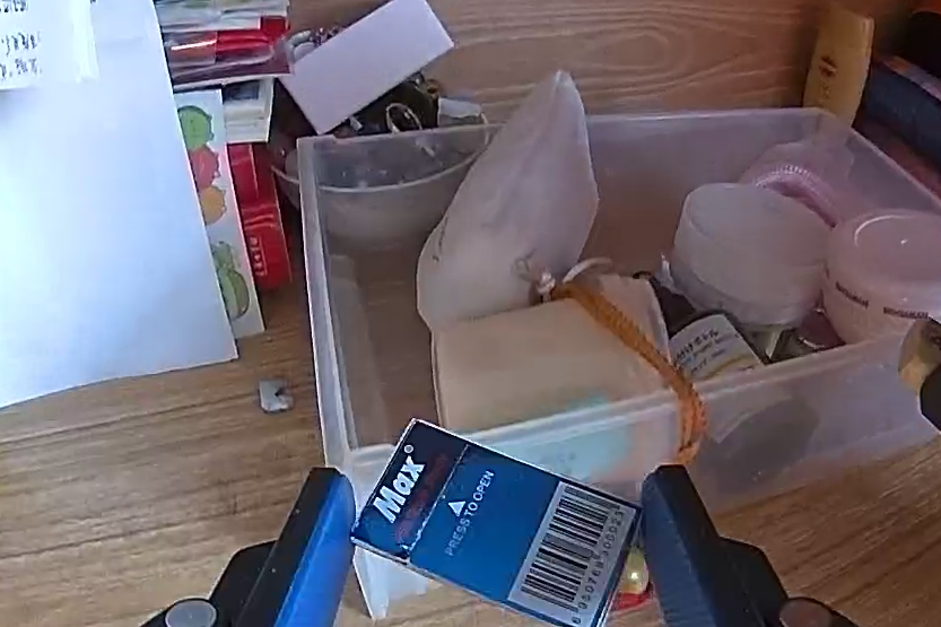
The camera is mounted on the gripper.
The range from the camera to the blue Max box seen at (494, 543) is 0.115 metres.
